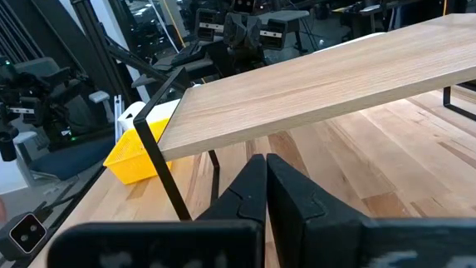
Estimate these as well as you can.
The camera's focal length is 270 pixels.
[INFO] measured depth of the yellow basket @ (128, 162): 48 cm.
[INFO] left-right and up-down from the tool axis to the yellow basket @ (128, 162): 21 cm to the left and 19 cm down.
